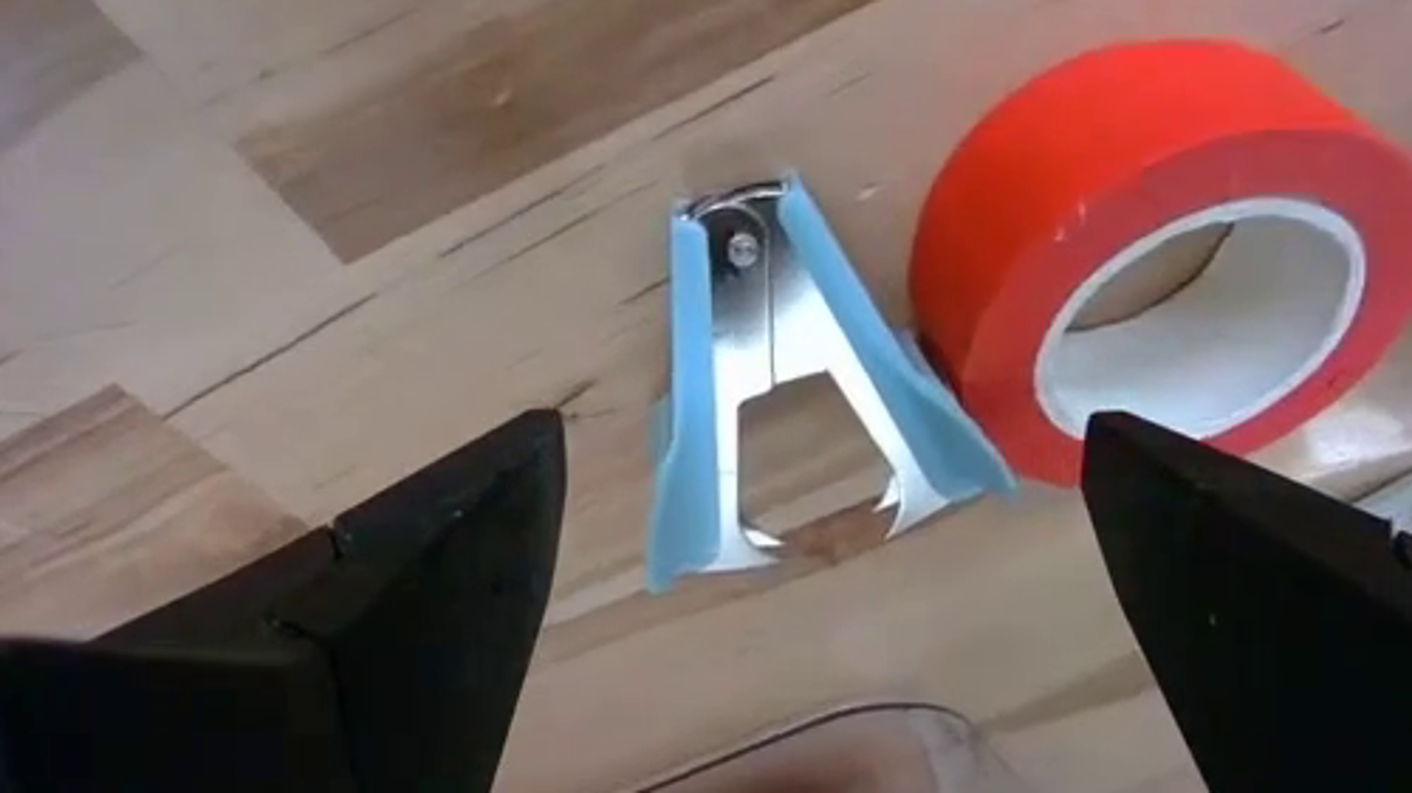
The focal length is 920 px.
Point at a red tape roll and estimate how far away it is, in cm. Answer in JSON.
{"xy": [1170, 139], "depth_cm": 10.4}
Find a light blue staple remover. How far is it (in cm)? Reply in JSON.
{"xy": [775, 317], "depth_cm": 12.7}
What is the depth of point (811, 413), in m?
0.155
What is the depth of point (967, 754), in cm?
24.6
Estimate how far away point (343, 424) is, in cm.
14.2
